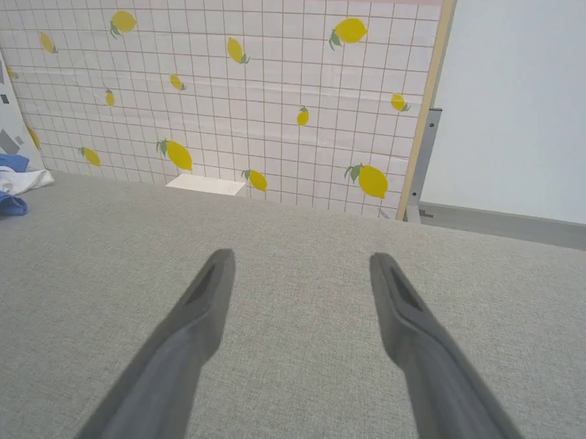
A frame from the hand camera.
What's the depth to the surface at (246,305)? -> Close to 28cm.
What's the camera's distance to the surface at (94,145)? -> The surface at (94,145) sits about 99cm away.
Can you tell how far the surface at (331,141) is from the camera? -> It's about 79cm away.
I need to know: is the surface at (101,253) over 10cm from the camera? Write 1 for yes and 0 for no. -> 1
